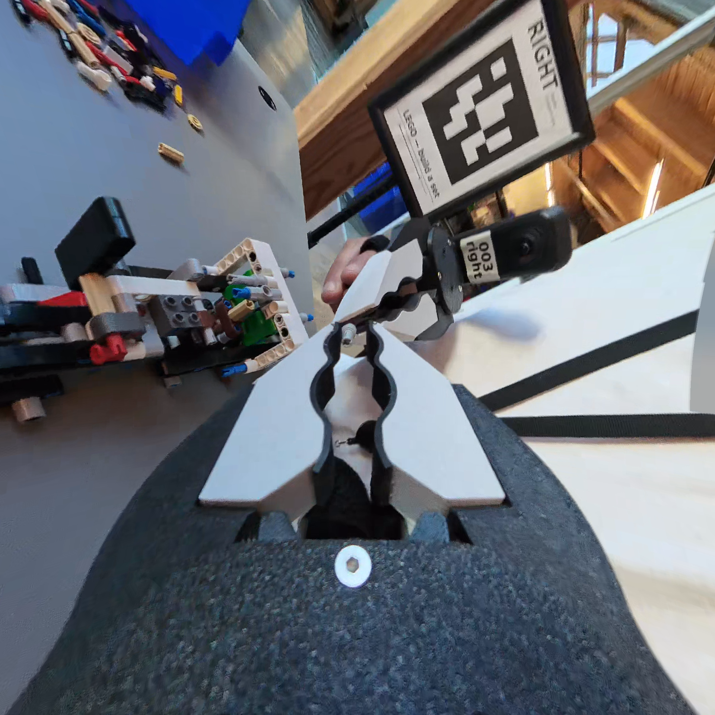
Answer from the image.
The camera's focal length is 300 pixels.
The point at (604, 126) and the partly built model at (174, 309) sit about 689 centimetres from each other.
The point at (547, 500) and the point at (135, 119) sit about 33 centimetres from each other.
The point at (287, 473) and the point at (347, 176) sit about 88 centimetres from each other.
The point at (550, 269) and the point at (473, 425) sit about 19 centimetres from each other.
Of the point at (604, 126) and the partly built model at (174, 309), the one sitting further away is the point at (604, 126).
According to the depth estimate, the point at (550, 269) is 21 centimetres from the camera.
